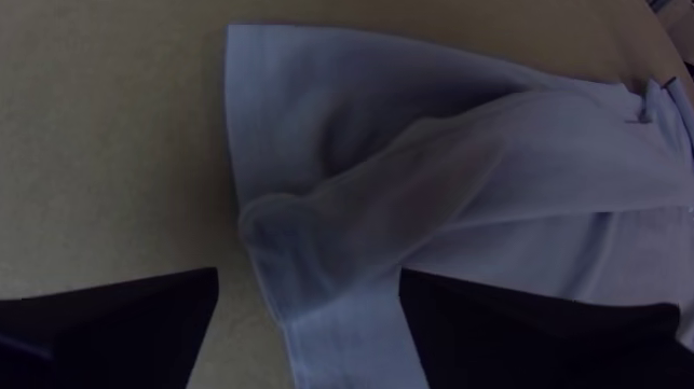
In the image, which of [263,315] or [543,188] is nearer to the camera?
[263,315]

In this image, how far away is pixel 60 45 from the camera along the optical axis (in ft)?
0.521

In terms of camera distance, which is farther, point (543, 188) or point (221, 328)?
point (543, 188)

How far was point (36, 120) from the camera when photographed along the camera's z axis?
0.469 feet

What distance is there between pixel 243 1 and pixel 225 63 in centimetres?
5.3

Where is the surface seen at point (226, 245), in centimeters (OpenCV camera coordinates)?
(-5.2, 2.2, 15.6)

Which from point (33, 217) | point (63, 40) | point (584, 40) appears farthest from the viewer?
point (584, 40)

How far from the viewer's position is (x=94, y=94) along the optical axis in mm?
157

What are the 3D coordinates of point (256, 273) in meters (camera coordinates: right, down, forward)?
(-0.038, 0.034, 0.154)

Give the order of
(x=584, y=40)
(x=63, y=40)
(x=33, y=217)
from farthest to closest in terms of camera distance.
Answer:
(x=584, y=40)
(x=63, y=40)
(x=33, y=217)

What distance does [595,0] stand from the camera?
0.411m

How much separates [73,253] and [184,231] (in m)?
0.056

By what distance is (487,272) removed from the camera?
0.179m

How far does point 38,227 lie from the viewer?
13.2 cm

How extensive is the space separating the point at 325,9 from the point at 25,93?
19.3 centimetres

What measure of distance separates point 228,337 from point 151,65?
0.476ft

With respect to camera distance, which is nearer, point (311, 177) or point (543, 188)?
point (311, 177)

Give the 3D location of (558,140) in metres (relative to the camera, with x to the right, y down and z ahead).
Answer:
(0.133, -0.032, 0.205)

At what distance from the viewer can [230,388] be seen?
13.6 cm

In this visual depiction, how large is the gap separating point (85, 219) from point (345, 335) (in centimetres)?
13.0

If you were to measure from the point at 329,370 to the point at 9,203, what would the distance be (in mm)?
176

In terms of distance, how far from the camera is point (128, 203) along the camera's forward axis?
5.90 inches

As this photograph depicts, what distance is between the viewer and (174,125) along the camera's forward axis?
166 mm
